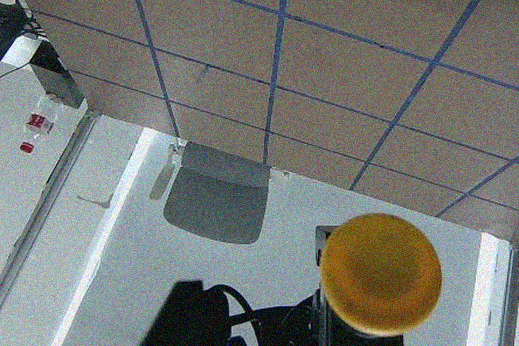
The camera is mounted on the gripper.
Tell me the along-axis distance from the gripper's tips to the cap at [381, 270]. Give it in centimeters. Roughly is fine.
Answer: Approximately 2 cm
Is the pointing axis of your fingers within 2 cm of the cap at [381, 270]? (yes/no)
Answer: Yes
